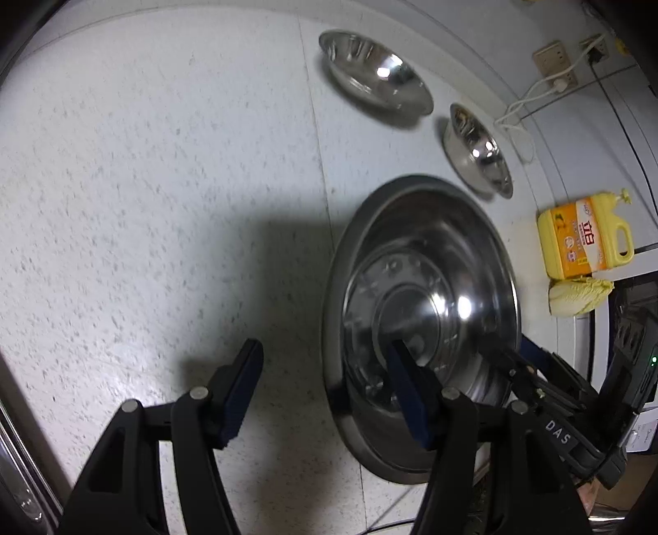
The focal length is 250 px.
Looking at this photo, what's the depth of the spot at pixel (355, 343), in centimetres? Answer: 13.7
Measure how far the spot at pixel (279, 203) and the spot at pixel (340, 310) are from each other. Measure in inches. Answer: 3.1
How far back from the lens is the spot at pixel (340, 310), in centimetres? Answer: 9.1
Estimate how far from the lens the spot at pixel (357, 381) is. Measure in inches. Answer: 5.3
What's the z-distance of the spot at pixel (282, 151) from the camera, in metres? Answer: 0.145
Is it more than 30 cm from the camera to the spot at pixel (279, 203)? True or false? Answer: False
